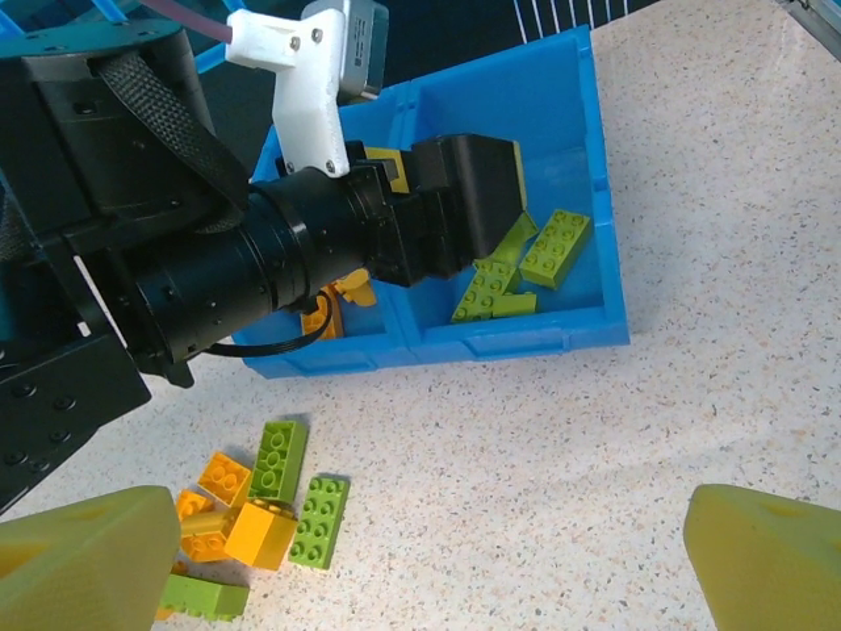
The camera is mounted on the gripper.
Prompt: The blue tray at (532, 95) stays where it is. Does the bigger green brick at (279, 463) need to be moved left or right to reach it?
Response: right

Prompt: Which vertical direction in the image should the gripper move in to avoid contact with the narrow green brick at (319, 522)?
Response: up

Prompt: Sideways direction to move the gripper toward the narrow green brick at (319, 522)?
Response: left

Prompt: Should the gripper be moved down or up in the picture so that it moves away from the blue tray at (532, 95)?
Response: down

